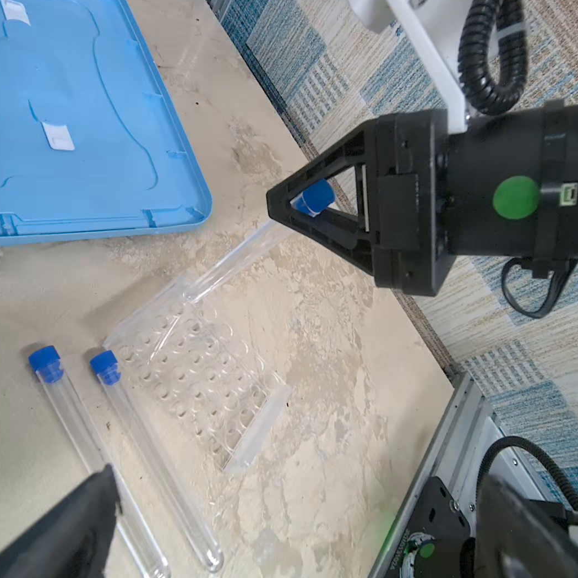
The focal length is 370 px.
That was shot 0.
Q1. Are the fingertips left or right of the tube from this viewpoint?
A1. right

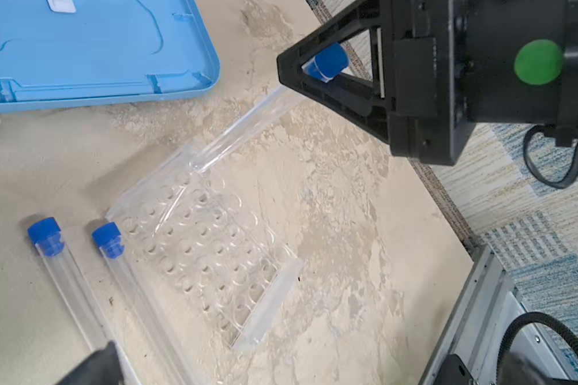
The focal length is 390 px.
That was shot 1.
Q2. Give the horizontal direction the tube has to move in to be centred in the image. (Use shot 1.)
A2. right

